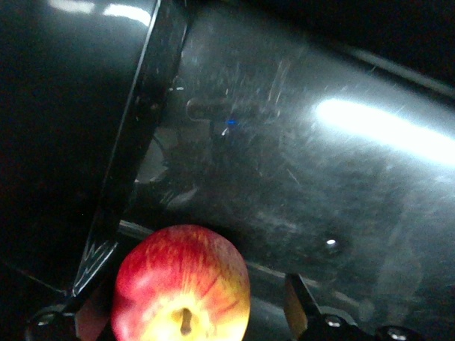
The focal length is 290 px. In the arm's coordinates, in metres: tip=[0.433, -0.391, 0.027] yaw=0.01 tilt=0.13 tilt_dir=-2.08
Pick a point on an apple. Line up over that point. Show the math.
Apple: pixel (181, 296)
Where the gripper would land: (199, 292)
Error right in the image ≈ -0.004 m
Error up in the image ≈ 0.017 m
Image right, in the arm's axes = (cos(yaw), sin(yaw)) = (cos(0.01), sin(0.01)) = (1.000, 0.010)
Image up, in the arm's axes = (-sin(yaw), cos(yaw)) = (-0.010, 1.000)
Move = error right × image right + error up × image up = -0.004 × (1.000, 0.010) + 0.017 × (-0.010, 1.000) = (-0.004, 0.017) m
Target = tip + move = (0.433, -0.391) + (-0.004, 0.017) = (0.429, -0.374) m
Distance to move = √((-0.004)² + 0.017²) = 0.017 m
Lined up before moving (within 0.02 m)? 0.017 < 0.02, so yes
